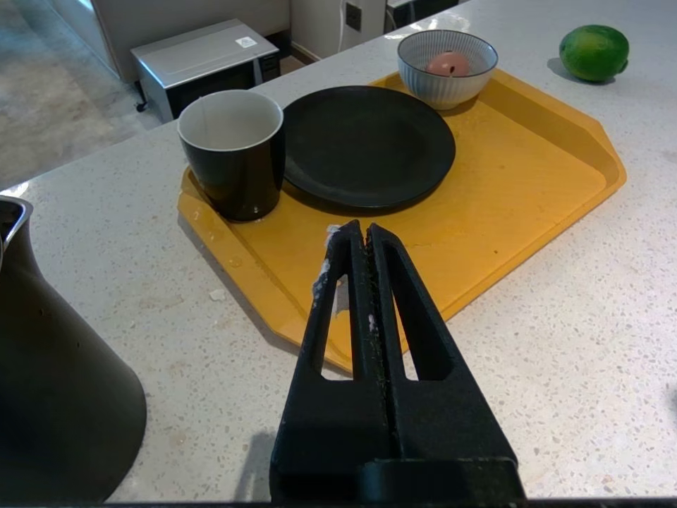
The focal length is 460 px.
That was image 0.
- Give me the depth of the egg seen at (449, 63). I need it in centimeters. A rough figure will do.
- 55 centimetres
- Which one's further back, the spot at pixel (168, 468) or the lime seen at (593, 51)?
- The lime seen at (593, 51)
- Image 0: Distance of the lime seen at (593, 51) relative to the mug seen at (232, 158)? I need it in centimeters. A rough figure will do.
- 49 centimetres
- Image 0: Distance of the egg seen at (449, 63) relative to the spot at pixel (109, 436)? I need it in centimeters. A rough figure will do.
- 52 centimetres
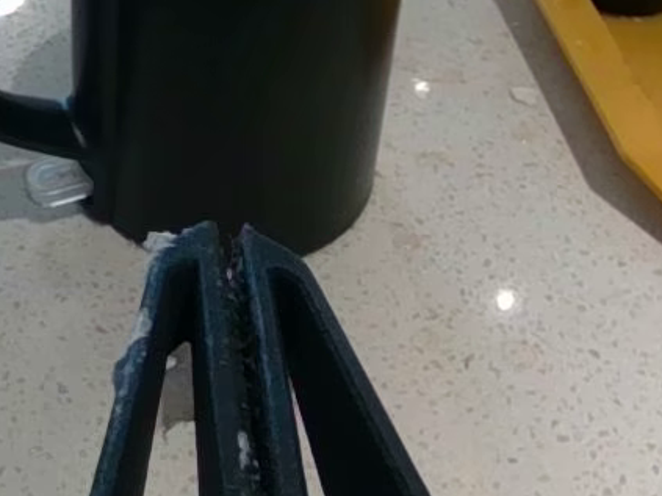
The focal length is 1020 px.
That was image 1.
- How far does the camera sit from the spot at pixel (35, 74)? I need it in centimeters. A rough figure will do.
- 51 centimetres
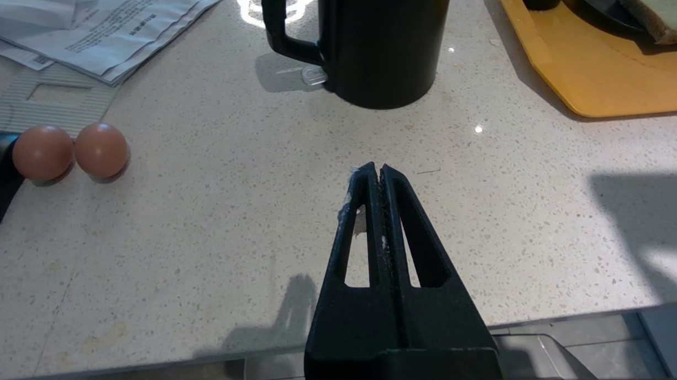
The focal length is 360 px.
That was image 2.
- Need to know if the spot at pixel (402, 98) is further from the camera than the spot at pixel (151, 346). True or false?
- True
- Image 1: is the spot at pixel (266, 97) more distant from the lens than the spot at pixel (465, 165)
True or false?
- False
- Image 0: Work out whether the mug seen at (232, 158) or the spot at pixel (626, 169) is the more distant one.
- The spot at pixel (626, 169)
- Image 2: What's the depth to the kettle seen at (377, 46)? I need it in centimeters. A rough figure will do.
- 34 centimetres
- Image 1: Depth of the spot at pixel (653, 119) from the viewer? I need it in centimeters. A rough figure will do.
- 49 centimetres
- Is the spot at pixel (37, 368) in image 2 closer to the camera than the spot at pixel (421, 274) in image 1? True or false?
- True
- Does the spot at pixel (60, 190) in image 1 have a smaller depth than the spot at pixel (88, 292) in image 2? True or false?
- False
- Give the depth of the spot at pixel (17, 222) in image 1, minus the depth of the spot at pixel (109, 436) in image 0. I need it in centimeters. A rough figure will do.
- 16 centimetres
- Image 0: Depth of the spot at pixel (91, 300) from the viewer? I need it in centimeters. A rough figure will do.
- 38 centimetres
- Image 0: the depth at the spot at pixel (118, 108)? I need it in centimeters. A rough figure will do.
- 195 centimetres
